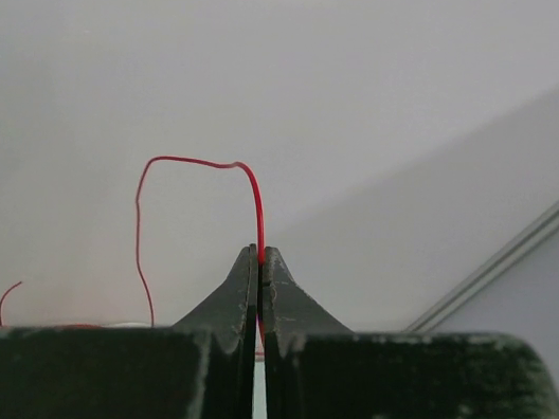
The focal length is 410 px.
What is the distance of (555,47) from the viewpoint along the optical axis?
1.450 feet

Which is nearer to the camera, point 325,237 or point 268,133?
point 268,133

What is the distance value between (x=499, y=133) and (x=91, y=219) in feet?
1.592

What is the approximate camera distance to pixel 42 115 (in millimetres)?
306

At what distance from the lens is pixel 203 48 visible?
31.1 centimetres

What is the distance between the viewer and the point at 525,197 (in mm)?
672

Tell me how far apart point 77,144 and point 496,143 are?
0.487 metres

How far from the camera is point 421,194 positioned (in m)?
0.563

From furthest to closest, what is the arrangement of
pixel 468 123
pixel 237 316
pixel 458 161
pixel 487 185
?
pixel 487 185
pixel 458 161
pixel 468 123
pixel 237 316

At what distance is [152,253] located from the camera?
463 mm

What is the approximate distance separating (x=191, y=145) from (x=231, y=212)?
107 mm

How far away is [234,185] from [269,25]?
167mm

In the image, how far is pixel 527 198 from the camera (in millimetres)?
677

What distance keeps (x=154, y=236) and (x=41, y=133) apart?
0.163 metres

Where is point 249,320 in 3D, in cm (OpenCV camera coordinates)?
(-0.6, 2.3, 8.5)

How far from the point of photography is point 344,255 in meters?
0.613

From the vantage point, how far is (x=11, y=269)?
406 millimetres

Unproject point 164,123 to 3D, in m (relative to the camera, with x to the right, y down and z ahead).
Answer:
(-0.098, -0.073, 0.347)

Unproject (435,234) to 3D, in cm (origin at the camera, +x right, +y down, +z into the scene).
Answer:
(24.5, 3.9, 65.9)

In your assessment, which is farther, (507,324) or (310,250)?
(507,324)

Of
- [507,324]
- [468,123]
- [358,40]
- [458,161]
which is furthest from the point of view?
[507,324]

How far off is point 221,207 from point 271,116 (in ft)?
0.394

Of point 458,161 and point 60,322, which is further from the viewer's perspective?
point 458,161
